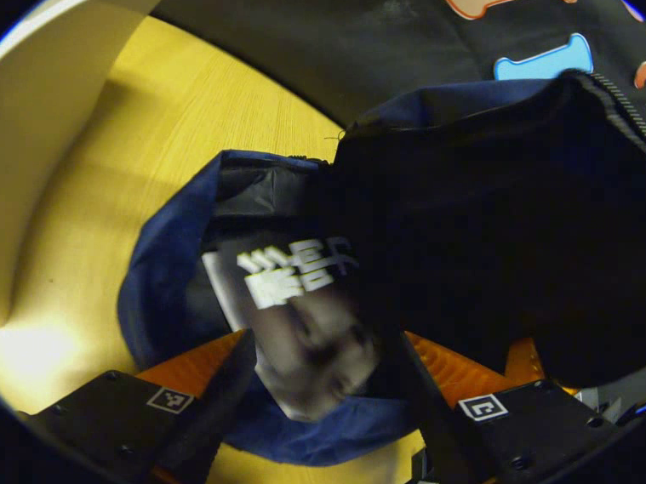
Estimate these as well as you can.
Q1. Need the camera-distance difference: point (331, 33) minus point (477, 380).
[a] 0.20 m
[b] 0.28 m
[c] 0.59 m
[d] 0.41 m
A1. a

